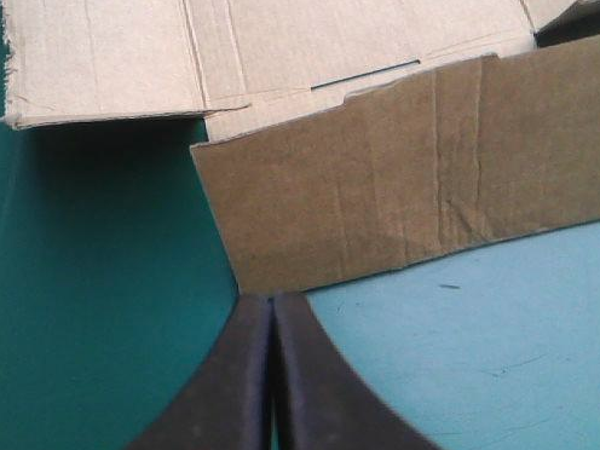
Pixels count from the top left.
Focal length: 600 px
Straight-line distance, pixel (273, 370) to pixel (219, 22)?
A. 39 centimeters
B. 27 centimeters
B
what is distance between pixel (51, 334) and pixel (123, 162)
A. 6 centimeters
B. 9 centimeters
B
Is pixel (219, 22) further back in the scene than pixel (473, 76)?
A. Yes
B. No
A
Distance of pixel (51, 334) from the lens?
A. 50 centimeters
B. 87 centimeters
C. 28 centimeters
C
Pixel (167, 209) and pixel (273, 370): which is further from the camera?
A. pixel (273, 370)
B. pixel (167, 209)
B
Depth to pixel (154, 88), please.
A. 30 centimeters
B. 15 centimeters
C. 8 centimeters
A
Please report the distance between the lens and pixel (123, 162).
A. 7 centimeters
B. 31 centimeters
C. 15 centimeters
B
